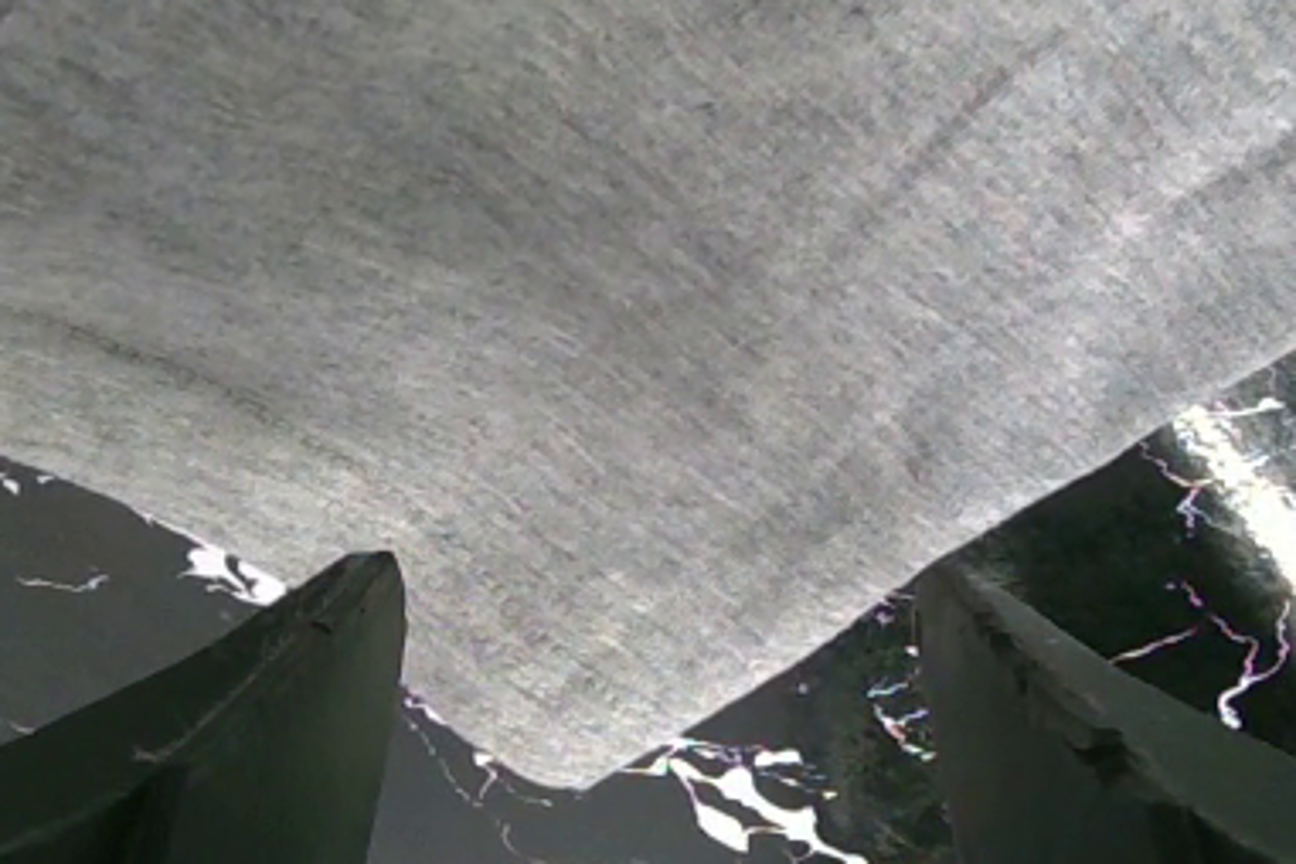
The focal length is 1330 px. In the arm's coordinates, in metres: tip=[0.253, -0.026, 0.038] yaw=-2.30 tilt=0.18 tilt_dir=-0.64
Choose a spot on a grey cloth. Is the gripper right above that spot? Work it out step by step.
Grey cloth: pixel (777, 107)
Going straight down, the gripper lands at: (668, 428)
Gap right in the picture: about 0.011 m
Gap up in the picture: about 0.046 m
Picture right, in the arm's axes = (cos(yaw), sin(yaw)) = (cos(-2.30), sin(-2.30)) = (-0.666, -0.746)
Picture up, in the arm's axes = (-sin(yaw), cos(yaw)) = (0.746, -0.666)
Move = gap right * picture right + gap up * picture up = 0.011 * (-0.666, -0.746) + 0.046 * (0.746, -0.666) = (0.027, -0.039) m
Goal = tip + move = (0.253, -0.026) + (0.027, -0.039) = (0.280, -0.065) m
Length of the move = sqrt(0.027^2 + (-0.039)^2) = 0.047 m
Lined up (within 0.02 m)? 0.047 >= 0.02, so no
